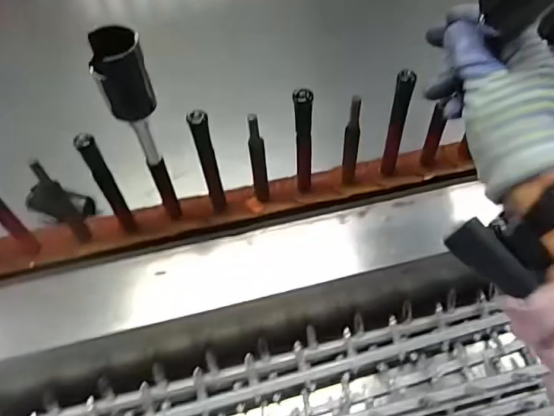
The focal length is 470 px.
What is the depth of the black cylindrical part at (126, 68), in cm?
37.8
